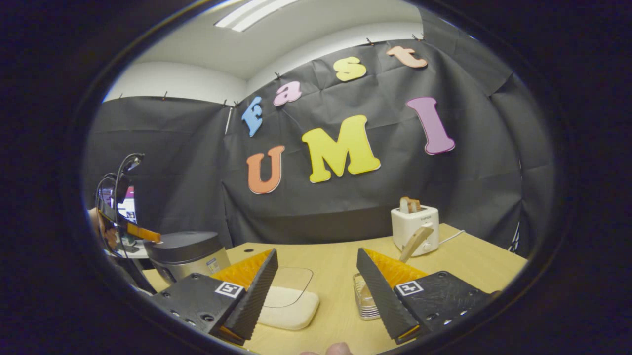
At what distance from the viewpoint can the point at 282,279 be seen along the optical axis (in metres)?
0.460

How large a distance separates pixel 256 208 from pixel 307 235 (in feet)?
1.304

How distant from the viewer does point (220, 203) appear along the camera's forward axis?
3.820 ft

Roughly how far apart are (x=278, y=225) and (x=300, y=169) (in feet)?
1.302

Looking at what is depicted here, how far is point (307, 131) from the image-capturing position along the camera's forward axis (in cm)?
86.1

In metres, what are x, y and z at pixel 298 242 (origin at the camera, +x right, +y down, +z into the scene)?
(-0.090, 0.332, 0.893)

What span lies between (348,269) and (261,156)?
0.930 m

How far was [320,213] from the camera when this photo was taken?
80.6 cm

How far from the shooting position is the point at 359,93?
27.74 inches

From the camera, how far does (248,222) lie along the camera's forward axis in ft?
3.545

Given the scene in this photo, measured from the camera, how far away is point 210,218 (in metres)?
1.073

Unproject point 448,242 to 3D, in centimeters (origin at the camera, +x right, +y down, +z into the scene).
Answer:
(47.7, 20.6, 40.3)

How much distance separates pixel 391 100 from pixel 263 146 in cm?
86.1

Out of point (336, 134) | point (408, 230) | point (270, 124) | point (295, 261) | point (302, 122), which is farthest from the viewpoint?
point (270, 124)

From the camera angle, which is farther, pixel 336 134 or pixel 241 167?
pixel 241 167

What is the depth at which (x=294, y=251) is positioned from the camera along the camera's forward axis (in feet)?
2.454

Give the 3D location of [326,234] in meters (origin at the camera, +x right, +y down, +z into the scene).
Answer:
(0.064, 0.250, 0.808)

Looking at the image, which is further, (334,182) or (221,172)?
(221,172)

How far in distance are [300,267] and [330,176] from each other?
494 millimetres

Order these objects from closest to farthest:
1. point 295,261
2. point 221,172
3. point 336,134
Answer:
point 295,261, point 336,134, point 221,172

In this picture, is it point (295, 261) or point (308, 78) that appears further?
point (308, 78)

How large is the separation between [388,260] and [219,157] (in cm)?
149.3

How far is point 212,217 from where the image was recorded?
108.8 cm
